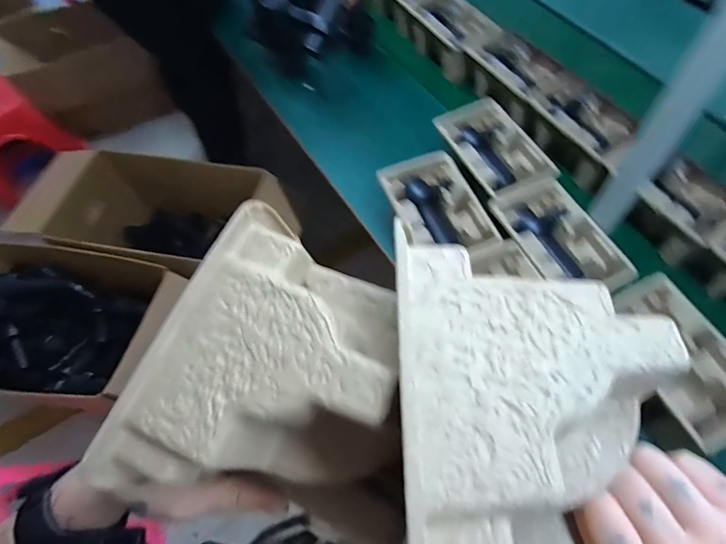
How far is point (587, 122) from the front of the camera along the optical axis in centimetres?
81.8

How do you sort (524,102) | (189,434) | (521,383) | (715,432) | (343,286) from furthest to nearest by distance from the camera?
(524,102), (715,432), (343,286), (189,434), (521,383)

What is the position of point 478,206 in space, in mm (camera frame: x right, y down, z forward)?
(205, -115, 696)

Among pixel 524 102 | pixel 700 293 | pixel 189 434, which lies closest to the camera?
pixel 189 434

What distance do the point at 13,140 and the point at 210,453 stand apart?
2136 millimetres

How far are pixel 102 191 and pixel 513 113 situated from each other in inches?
56.12

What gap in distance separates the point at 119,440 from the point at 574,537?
0.214 m

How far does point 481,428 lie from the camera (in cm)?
13.6

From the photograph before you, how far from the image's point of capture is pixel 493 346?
0.152 metres

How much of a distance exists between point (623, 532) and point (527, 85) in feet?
2.917

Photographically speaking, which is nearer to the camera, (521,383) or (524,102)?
(521,383)

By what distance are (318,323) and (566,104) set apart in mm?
899

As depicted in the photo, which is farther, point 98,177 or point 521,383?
point 98,177

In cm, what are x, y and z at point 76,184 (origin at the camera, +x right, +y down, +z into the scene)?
(-97.7, -30.3, 152.3)

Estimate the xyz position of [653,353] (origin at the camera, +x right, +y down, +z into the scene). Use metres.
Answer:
(0.108, 0.030, 0.141)

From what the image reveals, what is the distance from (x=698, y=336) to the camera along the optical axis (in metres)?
0.570

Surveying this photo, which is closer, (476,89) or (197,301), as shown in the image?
(197,301)

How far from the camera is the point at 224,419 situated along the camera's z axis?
0.173 m

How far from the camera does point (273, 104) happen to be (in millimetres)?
1164

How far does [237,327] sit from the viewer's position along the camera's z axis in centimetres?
18.8

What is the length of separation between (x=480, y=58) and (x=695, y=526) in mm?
977

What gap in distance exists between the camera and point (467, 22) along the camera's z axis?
1.018 meters

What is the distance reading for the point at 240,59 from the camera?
1.125 metres
